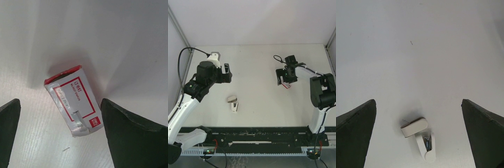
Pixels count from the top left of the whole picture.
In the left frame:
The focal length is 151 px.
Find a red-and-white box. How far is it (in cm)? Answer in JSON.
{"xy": [73, 101], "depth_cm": 13.6}
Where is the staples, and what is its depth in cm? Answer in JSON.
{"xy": [77, 124], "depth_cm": 14.6}
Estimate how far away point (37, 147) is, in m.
0.204
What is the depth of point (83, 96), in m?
0.135
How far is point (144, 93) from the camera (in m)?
0.147
